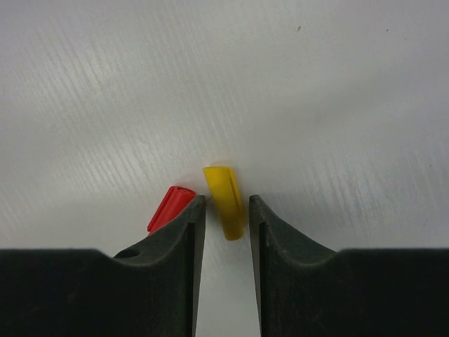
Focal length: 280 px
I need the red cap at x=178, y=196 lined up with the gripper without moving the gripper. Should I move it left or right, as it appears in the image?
right
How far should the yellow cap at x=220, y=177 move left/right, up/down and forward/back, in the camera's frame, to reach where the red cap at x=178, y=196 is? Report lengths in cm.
2.2 to the left; 1.0 down; 0.1 forward
